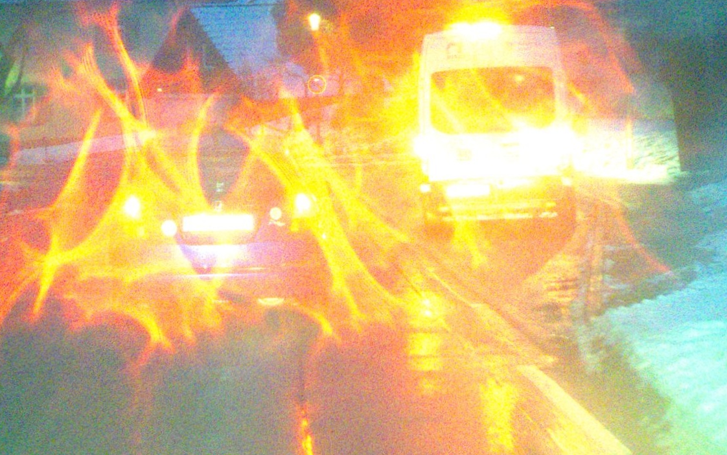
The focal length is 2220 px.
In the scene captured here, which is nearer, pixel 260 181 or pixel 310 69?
pixel 260 181

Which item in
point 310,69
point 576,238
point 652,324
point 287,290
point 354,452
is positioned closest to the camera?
point 354,452

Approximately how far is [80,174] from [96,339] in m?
1.21

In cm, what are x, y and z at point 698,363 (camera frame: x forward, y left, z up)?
(1213, -182, -73)

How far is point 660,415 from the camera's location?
11.2 meters

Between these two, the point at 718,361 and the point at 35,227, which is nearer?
the point at 718,361

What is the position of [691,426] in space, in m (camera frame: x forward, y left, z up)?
(10.64, -1.56, -0.94)

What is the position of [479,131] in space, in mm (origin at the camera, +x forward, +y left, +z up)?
(28269, -1469, 1211)

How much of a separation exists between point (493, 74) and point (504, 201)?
5.30 ft

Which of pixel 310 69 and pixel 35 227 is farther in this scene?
pixel 310 69

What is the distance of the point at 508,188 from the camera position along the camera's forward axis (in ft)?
92.5

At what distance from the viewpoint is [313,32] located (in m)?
74.0

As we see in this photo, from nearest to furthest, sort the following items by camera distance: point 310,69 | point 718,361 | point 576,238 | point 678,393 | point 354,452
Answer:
point 354,452 → point 678,393 → point 718,361 → point 576,238 → point 310,69

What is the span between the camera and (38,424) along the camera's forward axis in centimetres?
1171

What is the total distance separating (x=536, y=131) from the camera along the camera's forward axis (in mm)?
28187

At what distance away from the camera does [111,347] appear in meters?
16.2

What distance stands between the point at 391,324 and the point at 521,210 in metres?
10.8

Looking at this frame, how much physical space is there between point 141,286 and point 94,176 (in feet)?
2.87

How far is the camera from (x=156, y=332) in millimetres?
16259

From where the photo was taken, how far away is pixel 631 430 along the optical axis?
1111cm

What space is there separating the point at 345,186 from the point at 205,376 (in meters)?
2.90

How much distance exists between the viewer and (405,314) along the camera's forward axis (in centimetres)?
1630

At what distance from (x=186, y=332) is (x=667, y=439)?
21.0 feet
